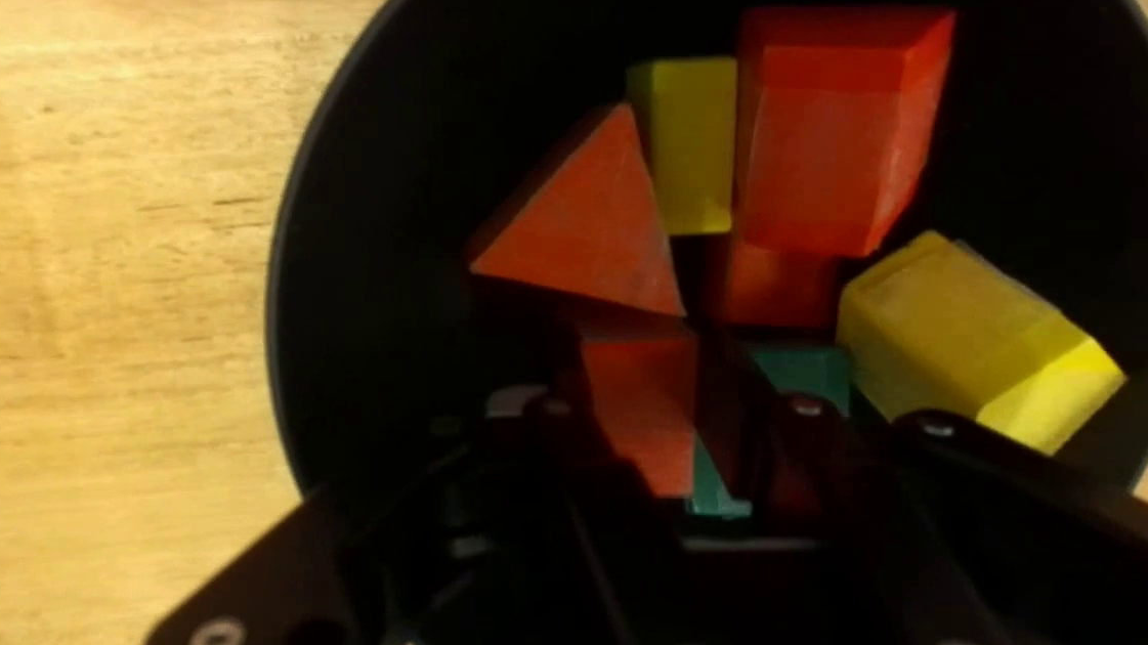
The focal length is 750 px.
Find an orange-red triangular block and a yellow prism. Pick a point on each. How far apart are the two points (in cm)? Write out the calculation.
Orange-red triangular block: at (586, 223), depth: about 15.2 cm
Yellow prism: at (960, 331), depth: about 14.3 cm
Offset across the image: about 7.4 cm
Depth offset = 15.2 - 14.3 = 0.9 cm
Distance = sqrt(offset across the image^2 + depth offset^2) = sqrt(7.4^2 + 0.9^2) = 7.5 cm
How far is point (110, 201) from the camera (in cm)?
18.7
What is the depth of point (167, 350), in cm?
19.7
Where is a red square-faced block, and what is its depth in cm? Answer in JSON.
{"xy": [647, 403], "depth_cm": 16.0}
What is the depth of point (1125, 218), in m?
0.15
